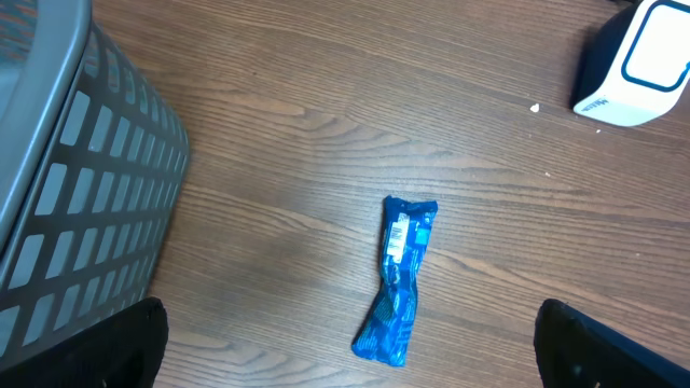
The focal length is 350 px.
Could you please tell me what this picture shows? A shiny blue packet lies on a wood-grain surface, with part of a grey slatted basket on the left, a white and dark blue object at the top right, and dark gripper tips at the lower edges.
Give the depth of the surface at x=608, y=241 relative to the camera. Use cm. 43.9
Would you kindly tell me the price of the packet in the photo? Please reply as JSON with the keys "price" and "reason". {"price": null, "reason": "I'm sorry, but the price can't be told from this photo."}
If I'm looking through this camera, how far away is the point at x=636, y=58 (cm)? 37.6
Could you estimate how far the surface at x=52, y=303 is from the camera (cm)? 19.7
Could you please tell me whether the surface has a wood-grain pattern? Yes, it does.
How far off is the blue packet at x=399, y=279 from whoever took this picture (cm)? 38.1
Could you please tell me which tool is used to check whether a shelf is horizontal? A spirit level.
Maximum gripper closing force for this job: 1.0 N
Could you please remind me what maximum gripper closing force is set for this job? 1.0 N
